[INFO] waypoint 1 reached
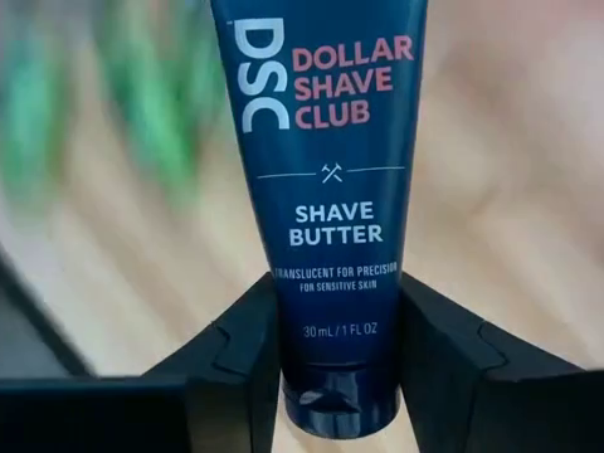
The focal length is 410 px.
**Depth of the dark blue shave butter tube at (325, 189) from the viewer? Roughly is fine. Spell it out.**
Eight centimetres

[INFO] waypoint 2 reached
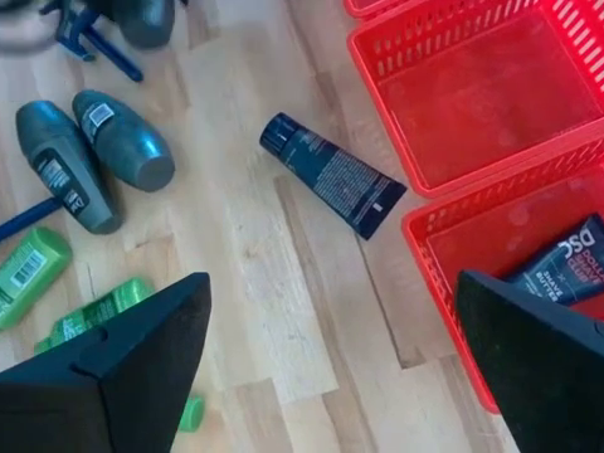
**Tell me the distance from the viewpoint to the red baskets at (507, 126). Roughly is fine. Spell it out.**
Twenty-seven centimetres

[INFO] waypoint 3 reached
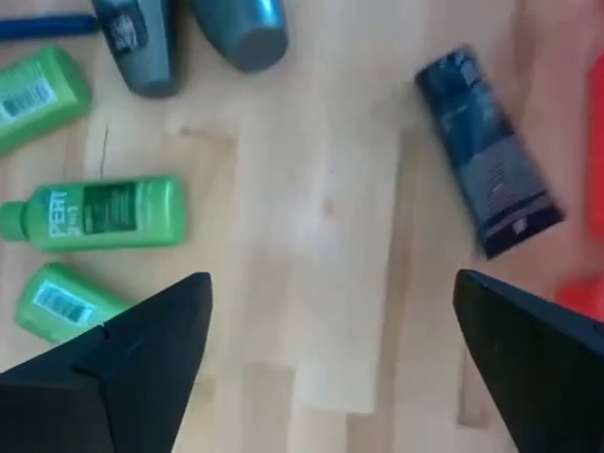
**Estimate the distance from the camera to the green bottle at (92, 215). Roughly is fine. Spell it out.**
Twenty-one centimetres

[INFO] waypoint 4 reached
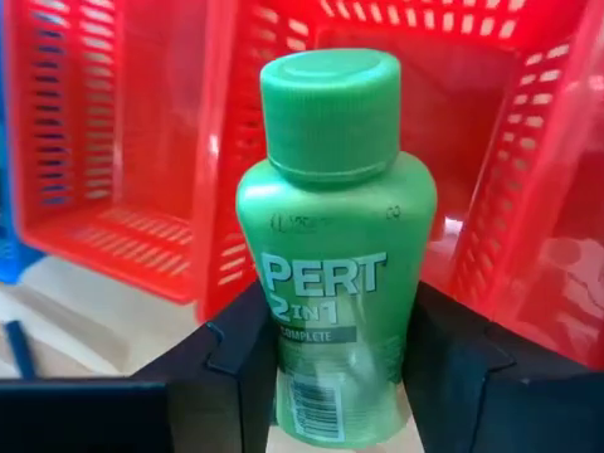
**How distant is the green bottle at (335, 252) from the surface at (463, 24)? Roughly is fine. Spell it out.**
Thirteen centimetres

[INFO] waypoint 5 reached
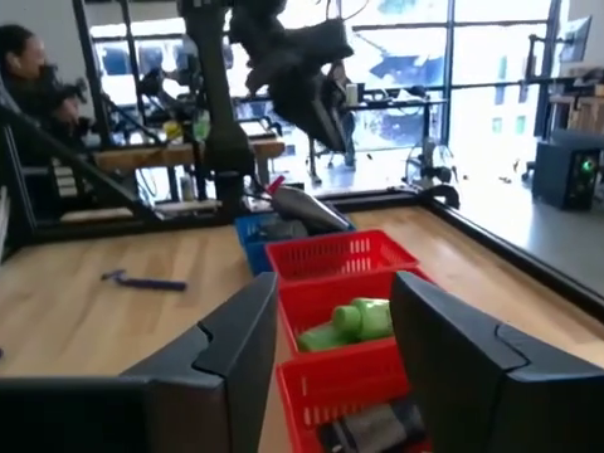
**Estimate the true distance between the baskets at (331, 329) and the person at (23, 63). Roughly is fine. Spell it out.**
One hundred ninety-five centimetres

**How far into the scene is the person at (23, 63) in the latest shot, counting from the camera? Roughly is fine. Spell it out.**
One hundred seventy centimetres

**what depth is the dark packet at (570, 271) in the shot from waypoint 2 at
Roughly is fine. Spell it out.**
Twenty-four centimetres

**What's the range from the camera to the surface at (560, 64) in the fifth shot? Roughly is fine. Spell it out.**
Three hundred forty-eight centimetres

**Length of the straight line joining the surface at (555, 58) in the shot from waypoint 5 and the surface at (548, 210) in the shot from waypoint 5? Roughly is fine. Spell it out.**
One hundred forty-four centimetres

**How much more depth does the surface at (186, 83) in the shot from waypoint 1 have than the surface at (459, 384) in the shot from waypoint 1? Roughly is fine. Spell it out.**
Nineteen centimetres

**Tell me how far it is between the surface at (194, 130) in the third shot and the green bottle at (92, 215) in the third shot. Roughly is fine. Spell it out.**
Seven centimetres

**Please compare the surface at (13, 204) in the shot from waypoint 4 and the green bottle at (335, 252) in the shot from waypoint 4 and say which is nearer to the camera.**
The green bottle at (335, 252) in the shot from waypoint 4

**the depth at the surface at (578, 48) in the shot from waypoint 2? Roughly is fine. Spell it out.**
Twenty-seven centimetres

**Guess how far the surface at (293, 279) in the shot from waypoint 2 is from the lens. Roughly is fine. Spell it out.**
Twenty-nine centimetres

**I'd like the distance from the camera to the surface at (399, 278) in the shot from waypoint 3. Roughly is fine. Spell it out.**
Twenty-two centimetres

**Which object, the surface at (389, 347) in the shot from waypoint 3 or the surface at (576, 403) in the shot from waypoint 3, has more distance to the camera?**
The surface at (389, 347) in the shot from waypoint 3

